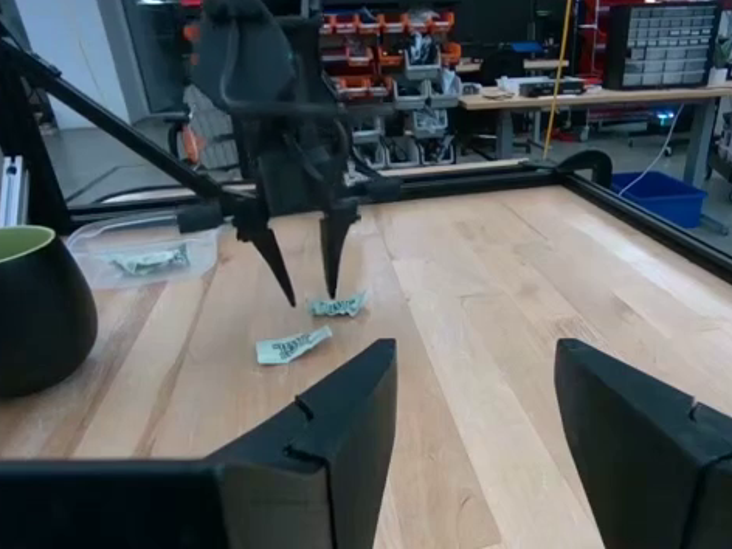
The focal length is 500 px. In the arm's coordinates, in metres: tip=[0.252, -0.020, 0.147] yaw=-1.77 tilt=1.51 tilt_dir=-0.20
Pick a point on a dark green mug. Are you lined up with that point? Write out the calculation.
Dark green mug: pixel (11, 306)
Spot straight below the gripper: below the image
Offset right in the image ≈ -0.283 m
Offset up in the image ≈ 0.194 m
Image right, in the arm's axes = (cos(yaw), sin(yaw)) = (cos(-1.77), sin(-1.77)) = (-0.198, -0.980)
Image up, in the arm's axes = (-sin(yaw), cos(yaw)) = (0.980, -0.198)
Move = offset right × image right + offset up × image up = -0.283 × (-0.198, -0.980) + 0.194 × (0.980, -0.198) = (0.246, 0.239) m
New position = tip + move = (0.252, -0.020) + (0.246, 0.239) = (0.498, 0.219) m
Length of the move = √(0.246² + 0.239²) = 0.343 m
Lined up (within 0.02 m)? 0.343 ≥ 0.02, so no
